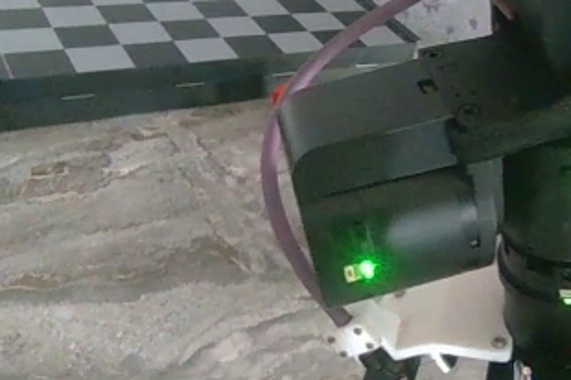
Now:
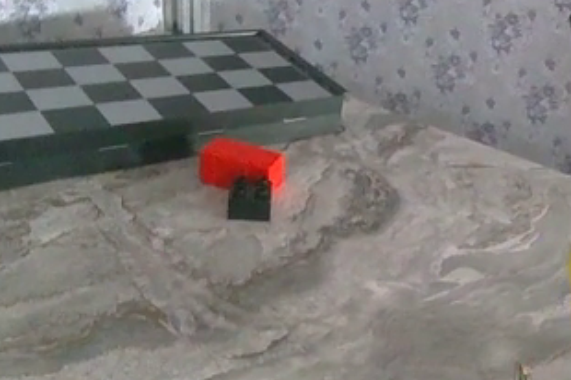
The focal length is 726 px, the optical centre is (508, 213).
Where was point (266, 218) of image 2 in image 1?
hidden
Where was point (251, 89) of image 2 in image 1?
[325, 32]
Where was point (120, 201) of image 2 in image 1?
[195, 139]
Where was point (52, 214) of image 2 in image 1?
[131, 148]
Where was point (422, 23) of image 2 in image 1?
out of view
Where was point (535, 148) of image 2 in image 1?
out of view
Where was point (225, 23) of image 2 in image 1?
out of view
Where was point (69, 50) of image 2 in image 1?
out of view
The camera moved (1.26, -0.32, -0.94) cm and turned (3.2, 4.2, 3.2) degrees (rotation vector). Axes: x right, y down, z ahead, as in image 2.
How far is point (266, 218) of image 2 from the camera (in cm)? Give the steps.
Same point in image 1: hidden, so can't triangulate
Depth by eye ≈ 56.5 cm
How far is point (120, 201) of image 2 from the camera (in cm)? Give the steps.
Same point in image 1: (195, 139)
Lens distortion: small
With the camera's turn undone = (195, 139) rotated by (-3.2, -4.2, -3.2) degrees = (128, 198)
Shift in x = 128 - 120 = 8 px, too small to triangulate
Depth by eye ≈ 54.6 cm
